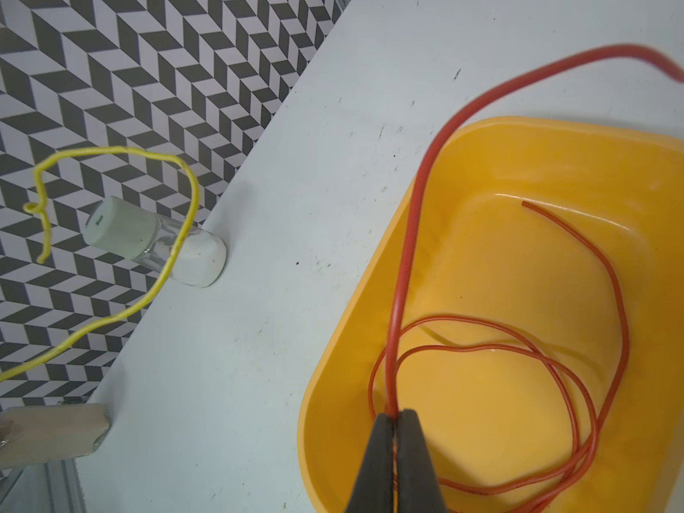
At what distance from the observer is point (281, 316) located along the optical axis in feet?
1.052

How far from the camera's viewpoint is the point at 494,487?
162mm

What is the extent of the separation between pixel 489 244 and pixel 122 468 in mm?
469

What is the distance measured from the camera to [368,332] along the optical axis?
20.7 cm

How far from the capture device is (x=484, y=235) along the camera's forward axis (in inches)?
8.76

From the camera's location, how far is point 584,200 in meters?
0.184

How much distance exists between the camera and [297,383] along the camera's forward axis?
27.8 centimetres

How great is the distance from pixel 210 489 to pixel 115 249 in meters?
0.237

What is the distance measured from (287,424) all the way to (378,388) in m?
0.102

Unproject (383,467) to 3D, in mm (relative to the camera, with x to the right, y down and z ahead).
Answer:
(10, 47, 66)

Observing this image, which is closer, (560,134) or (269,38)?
(560,134)

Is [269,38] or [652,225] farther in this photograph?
[269,38]

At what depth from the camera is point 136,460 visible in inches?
14.22

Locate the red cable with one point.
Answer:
[410,248]

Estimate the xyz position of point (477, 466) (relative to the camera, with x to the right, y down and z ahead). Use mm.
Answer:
(88, 128, 170)

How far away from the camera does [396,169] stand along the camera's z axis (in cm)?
30.6

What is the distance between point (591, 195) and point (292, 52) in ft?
1.609

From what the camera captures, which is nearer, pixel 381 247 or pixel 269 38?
pixel 381 247
